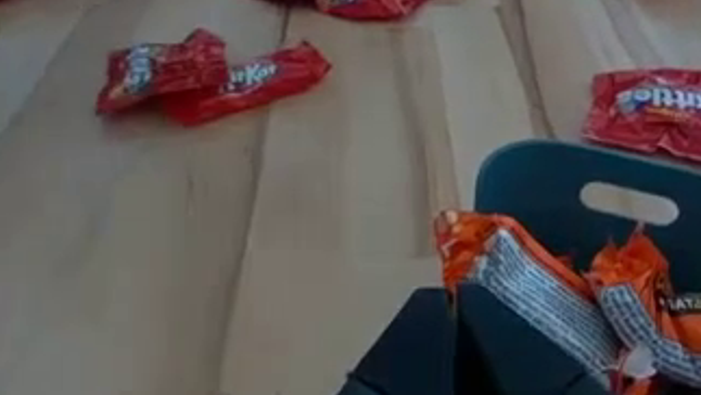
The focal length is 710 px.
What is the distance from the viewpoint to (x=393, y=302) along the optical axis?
0.897ft

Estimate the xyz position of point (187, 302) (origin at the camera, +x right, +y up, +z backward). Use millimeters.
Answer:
(-63, -41, -277)

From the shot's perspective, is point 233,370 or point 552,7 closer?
point 233,370

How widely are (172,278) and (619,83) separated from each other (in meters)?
0.249

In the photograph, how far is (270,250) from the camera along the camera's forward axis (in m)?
0.297

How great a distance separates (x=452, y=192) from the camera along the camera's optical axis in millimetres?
323

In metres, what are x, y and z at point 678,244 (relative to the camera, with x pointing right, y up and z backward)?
(0.113, -0.016, -0.242)

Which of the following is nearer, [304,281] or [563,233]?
[563,233]

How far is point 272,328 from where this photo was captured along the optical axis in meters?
0.266

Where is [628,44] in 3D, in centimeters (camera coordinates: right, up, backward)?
(16.8, 9.2, -42.4)

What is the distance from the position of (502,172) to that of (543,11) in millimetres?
250

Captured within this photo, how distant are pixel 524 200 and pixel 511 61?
17.8 centimetres

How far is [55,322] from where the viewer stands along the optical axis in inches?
10.66

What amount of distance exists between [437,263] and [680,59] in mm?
226

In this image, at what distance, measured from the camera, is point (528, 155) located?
251 mm

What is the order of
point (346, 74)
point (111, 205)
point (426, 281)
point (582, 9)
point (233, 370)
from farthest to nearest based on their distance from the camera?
point (582, 9) > point (346, 74) > point (111, 205) > point (426, 281) > point (233, 370)

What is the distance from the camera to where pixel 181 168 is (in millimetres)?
342

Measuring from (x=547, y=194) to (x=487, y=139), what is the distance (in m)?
0.102

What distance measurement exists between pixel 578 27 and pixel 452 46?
0.085 m

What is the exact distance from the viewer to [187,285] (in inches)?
11.16

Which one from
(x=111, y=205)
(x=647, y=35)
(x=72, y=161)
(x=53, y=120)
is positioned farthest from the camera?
(x=647, y=35)

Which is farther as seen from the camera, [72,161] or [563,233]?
[72,161]

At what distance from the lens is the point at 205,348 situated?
0.260 metres
